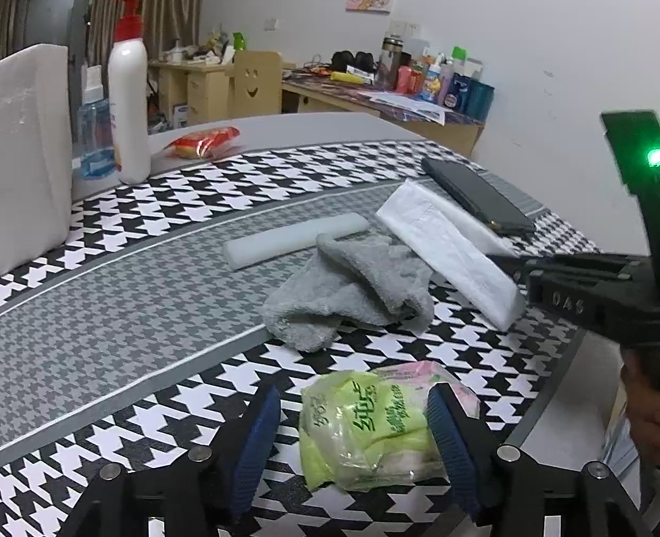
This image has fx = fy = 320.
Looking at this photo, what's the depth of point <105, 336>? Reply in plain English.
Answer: Its depth is about 14.4 cm.
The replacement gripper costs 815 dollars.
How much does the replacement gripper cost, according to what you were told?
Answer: The replacement gripper costs 815 dollars.
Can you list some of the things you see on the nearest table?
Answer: A tissue packet, a cloth, a whitish tube, a folded white item, a dark flat case, bottles and a red packet.
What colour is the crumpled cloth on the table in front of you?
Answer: The crumpled cloth is grey.
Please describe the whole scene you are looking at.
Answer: I'm looking at a table with a black, white and grey houndstooth covering, with a soft packet, a cloth, bottles and other items on it. Another gripper reaches in from the right, holding a folded white item. Behind the table there are cluttered desks, a wooden chair and a pale wall.
